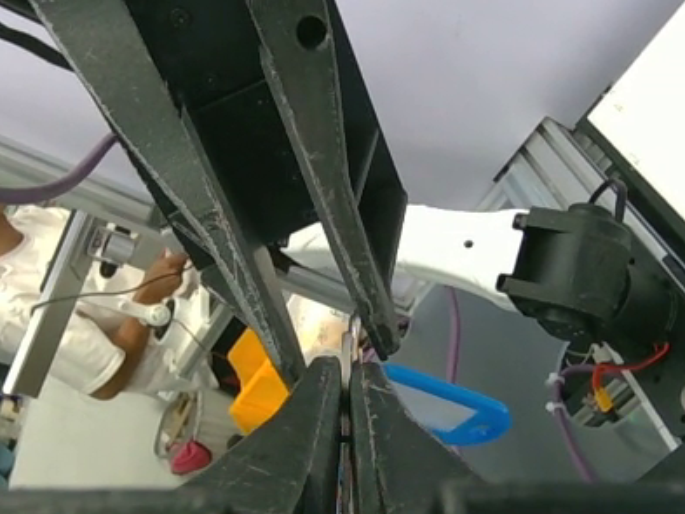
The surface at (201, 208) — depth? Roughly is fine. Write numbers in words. Seventeen centimetres.
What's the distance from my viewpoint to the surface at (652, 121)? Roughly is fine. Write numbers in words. Sixty-two centimetres.
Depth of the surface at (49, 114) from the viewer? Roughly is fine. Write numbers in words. Sixty-five centimetres.
